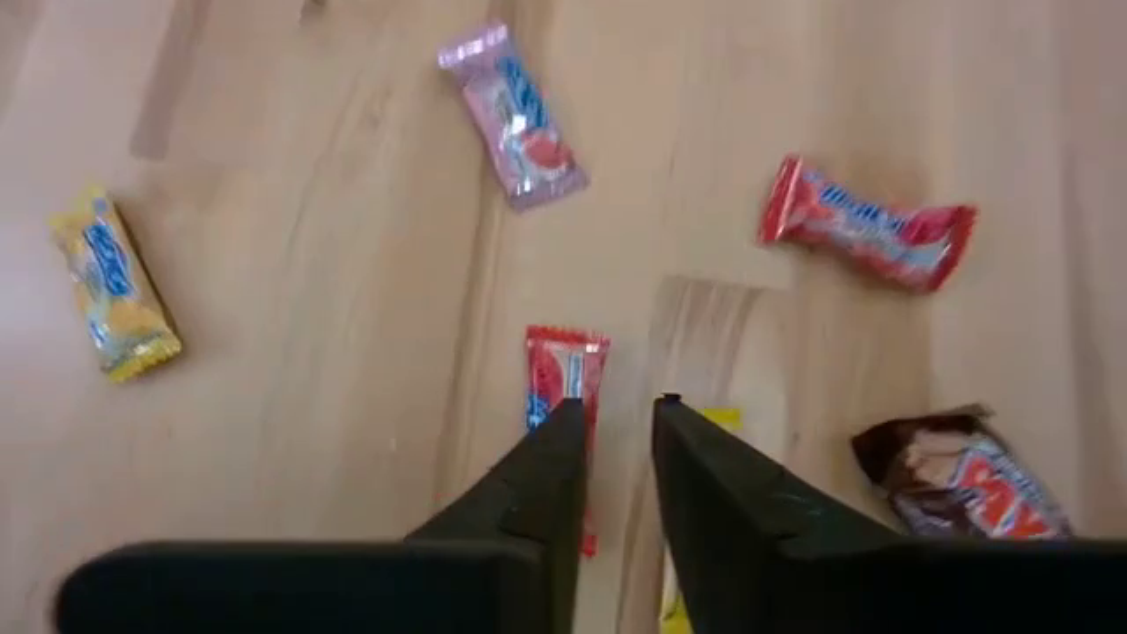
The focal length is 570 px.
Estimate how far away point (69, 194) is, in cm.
18.2
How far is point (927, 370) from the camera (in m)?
0.173
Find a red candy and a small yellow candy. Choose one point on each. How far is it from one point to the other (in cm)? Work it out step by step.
Red candy: pixel (906, 243), depth ≈ 16.8 cm
Small yellow candy: pixel (134, 337), depth ≈ 17.0 cm
Offset across the image ≈ 23.2 cm
Depth offset = 17.0 - 16.8 = 0.2 cm
Straight-line distance = √(offset across the image² + depth offset²) = √(23.2² + 0.2²) = 23.2 cm
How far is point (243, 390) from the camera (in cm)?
17.0
